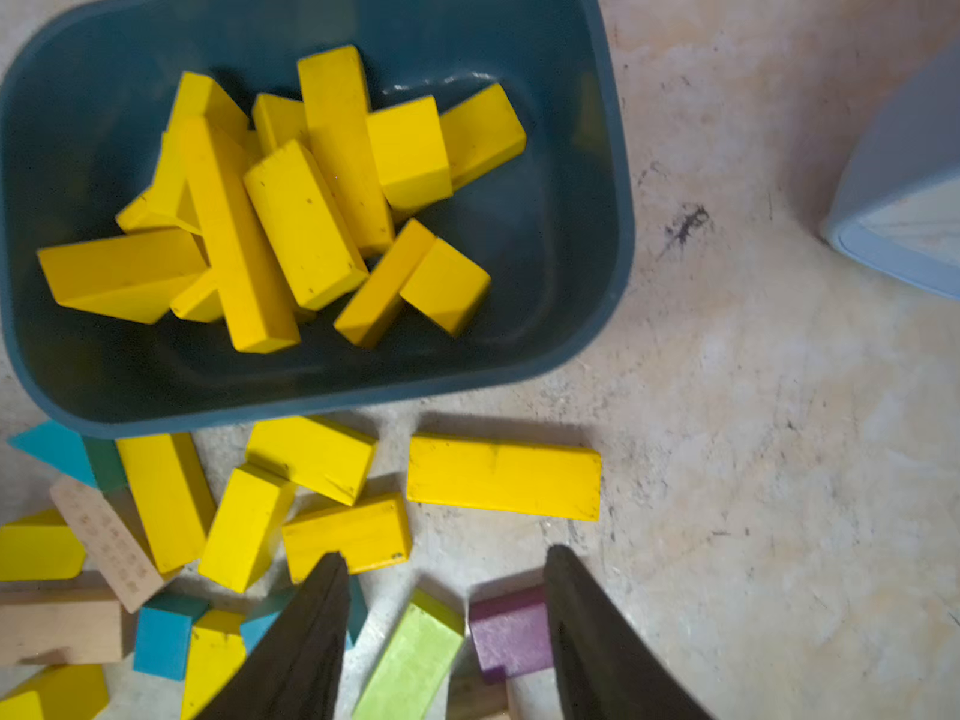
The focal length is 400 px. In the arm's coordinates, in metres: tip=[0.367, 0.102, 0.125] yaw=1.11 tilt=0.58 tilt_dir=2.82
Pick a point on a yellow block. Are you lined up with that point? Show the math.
Yellow block: pixel (464, 471)
Going straight down, the gripper lands at: (461, 493)
Offset right in the picture ~ 0.001 m
Offset up in the picture ~ 0.009 m
Picture right, in the arm's axes = (cos(yaw), sin(yaw)) = (cos(1.11), sin(1.11)) = (0.445, 0.896)
Picture up, in the arm's axes = (-sin(yaw), cos(yaw)) = (-0.896, 0.445)
Move = offset right * picture right + offset up * picture up = 0.001 * (0.445, 0.896) + 0.009 * (-0.896, 0.445) = (-0.008, 0.005) m
New position = tip + move = (0.367, 0.102) + (-0.008, 0.005) = (0.359, 0.107) m
Distance to move = sqrt((-0.008)**2 + 0.005**2) = 0.009 m
Lined up (within 0.02 m)? 0.009 < 0.02, so yes
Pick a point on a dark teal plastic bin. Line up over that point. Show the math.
Dark teal plastic bin: pixel (120, 378)
Going straight down, the gripper lands at: (461, 493)
Offset right in the picture ~ -0.157 m
Offset up in the picture ~ 0.048 m
Picture right, in the arm's axes = (cos(yaw), sin(yaw)) = (cos(1.11), sin(1.11)) = (0.445, 0.896)
Picture up, in the arm's axes = (-sin(yaw), cos(yaw)) = (-0.896, 0.445)
Move = offset right * picture right + offset up * picture up = -0.157 * (0.445, 0.896) + 0.048 * (-0.896, 0.445) = (-0.113, -0.119) m
New position = tip + move = (0.367, 0.102) + (-0.113, -0.119) = (0.254, -0.017) m
Distance to move = sqrt((-0.113)**2 + (-0.119)**2) = 0.164 m
Lined up already (within 0.02 m)? 0.164 >= 0.02, so no
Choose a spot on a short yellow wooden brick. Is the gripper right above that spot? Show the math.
Short yellow wooden brick: pixel (243, 538)
Going straight down, the gripper lands at: (461, 493)
Offset right in the picture ~ -0.102 m
Offset up in the picture ~ -0.021 m
Picture right, in the arm's axes = (cos(yaw), sin(yaw)) = (cos(1.11), sin(1.11)) = (0.445, 0.896)
Picture up, in the arm's axes = (-sin(yaw), cos(yaw)) = (-0.896, 0.445)
Move = offset right * picture right + offset up * picture up = -0.102 * (0.445, 0.896) + (-0.021) * (-0.896, 0.445) = (-0.027, -0.101) m
New position = tip + move = (0.367, 0.102) + (-0.027, -0.101) = (0.340, 0.001) m
Distance to move = sqrt((-0.027)**2 + (-0.101)**2) = 0.105 m
Lined up (within 0.02 m)? 0.105 >= 0.02, so no
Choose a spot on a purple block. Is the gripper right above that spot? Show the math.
Purple block: pixel (507, 621)
Going straight down, the gripper lands at: (461, 493)
Offset right in the picture ~ 0.021 m
Offset up in the picture ~ -0.054 m
Picture right, in the arm's axes = (cos(yaw), sin(yaw)) = (cos(1.11), sin(1.11)) = (0.445, 0.896)
Picture up, in the arm's axes = (-sin(yaw), cos(yaw)) = (-0.896, 0.445)
Move = offset right * picture right + offset up * picture up = 0.021 * (0.445, 0.896) + (-0.054) * (-0.896, 0.445) = (0.058, -0.005) m
New position = tip + move = (0.367, 0.102) + (0.058, -0.005) = (0.425, 0.097) m
Distance to move = sqrt(0.058**2 + (-0.005)**2) = 0.058 m
Lined up (within 0.02 m)? 0.058 >= 0.02, so no
